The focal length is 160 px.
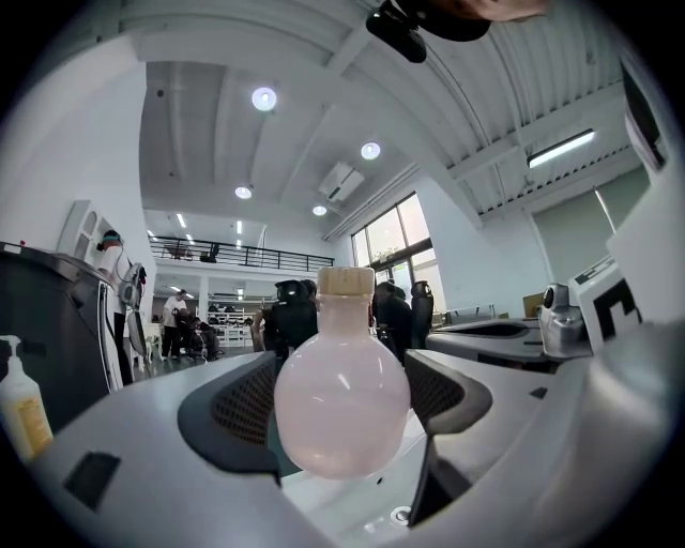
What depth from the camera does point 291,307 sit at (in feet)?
3.966

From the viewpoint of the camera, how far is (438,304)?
12.316ft

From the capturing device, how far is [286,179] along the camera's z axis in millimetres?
5221

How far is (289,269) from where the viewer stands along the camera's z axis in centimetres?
615.6

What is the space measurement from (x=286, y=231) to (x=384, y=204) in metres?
3.978

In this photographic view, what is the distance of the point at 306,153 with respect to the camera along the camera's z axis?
4229 millimetres

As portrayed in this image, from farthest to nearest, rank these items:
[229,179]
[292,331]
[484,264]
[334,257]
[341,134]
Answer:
1. [334,257]
2. [229,179]
3. [341,134]
4. [484,264]
5. [292,331]

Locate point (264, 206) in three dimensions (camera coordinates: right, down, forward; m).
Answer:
(-3.060, -2.757, 5.893)

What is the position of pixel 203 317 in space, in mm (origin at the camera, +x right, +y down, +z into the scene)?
(-4314, 1347, 4132)

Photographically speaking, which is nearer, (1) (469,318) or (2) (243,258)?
(1) (469,318)

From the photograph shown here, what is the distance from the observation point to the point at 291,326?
3.927ft

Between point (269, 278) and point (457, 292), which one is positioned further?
point (269, 278)

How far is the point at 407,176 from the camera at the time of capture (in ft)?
13.452

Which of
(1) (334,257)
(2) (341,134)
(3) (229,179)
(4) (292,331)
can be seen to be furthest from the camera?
(1) (334,257)

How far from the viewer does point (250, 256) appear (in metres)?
5.579

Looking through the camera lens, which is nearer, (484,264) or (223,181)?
(484,264)

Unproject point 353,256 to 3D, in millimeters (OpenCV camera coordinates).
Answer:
(504, -739, 6510)

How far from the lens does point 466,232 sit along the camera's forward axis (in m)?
3.097

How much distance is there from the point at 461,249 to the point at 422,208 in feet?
5.286

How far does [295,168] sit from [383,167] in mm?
2902

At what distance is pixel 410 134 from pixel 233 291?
6639 millimetres

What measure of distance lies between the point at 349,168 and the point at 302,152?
154.8 cm

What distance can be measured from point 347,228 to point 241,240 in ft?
15.354
